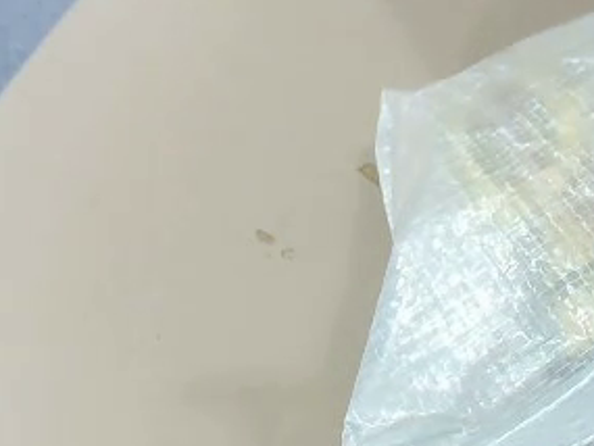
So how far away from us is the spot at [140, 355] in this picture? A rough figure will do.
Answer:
37 cm
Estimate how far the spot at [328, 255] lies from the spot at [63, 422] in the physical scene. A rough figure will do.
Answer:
16 cm
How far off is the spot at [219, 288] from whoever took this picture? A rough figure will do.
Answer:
36 cm
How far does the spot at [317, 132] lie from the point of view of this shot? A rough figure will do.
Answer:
36 cm
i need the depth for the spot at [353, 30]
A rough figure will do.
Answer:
37 cm
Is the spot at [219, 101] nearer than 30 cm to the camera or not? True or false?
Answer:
False
